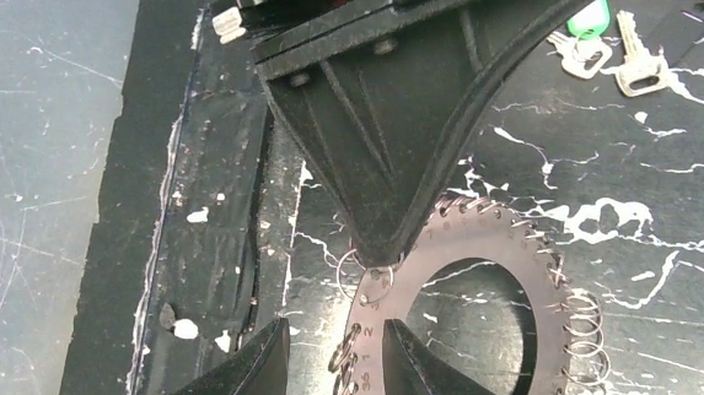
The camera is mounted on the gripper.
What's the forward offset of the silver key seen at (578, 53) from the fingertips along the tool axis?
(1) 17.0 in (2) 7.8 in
(2) 7.8 in
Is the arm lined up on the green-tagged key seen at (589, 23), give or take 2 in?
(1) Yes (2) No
(2) No
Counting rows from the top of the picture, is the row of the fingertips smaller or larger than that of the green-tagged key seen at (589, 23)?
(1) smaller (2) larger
(2) larger
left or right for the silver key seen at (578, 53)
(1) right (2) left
(1) right
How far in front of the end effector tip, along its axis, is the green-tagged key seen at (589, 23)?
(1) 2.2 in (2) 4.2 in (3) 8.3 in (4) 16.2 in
(3) 8.3 in
